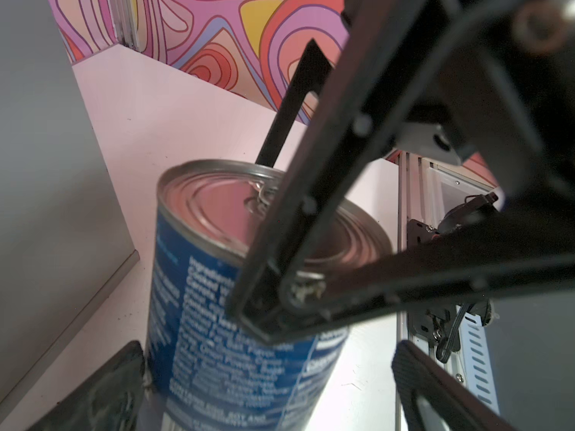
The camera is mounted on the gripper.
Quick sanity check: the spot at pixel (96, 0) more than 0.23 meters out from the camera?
Yes
